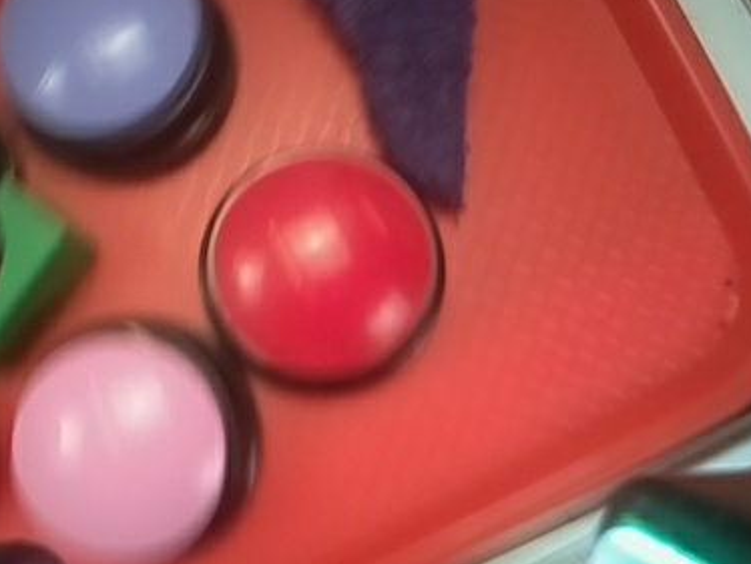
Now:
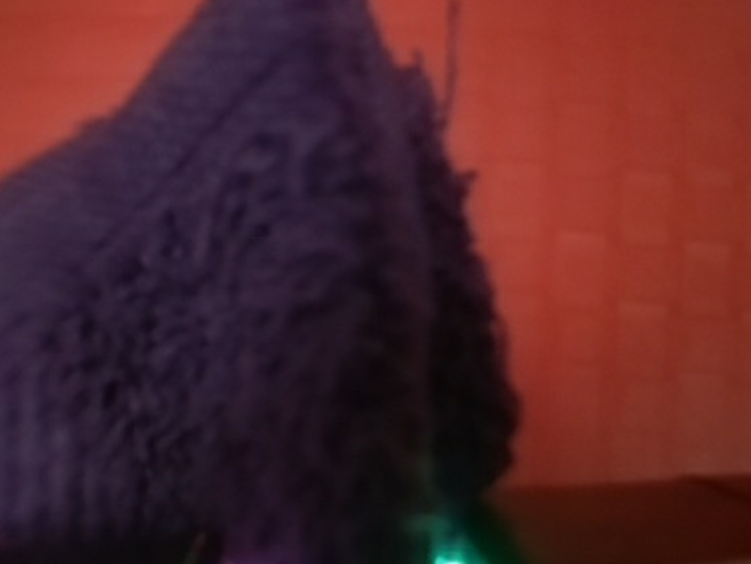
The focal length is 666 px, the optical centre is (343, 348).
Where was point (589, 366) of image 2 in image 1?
[492, 82]
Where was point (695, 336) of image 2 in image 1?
[533, 83]
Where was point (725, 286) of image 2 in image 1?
[548, 69]
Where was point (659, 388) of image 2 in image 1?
[515, 97]
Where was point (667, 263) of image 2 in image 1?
[529, 56]
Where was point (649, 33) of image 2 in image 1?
out of view
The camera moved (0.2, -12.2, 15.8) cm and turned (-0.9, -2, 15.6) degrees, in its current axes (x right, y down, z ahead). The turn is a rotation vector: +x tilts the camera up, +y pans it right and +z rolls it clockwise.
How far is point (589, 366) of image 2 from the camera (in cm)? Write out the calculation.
Match in image 1: (492, 82)
Lens distortion: small
With the camera's turn undone = (492, 82) rotated by (0.9, 2, -15.6) degrees = (438, 34)
Shift in y = 34 - 366 = -332 px
Pixels from centre = 34 - 348 = -314 px
Depth = (focal length × move down - pixels from centre × move ahead) / shift = (666 × (-12.2) - (-314) × 15.8) / (-332) = (-8125.2 - (-4961.2)) / (-332) = -3164 / (-332) = 9.5 cm
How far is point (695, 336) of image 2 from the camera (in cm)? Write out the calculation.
Match in image 1: (533, 83)
Lens distortion: too large to triangulate
Estimated depth ≈ 9.2 cm
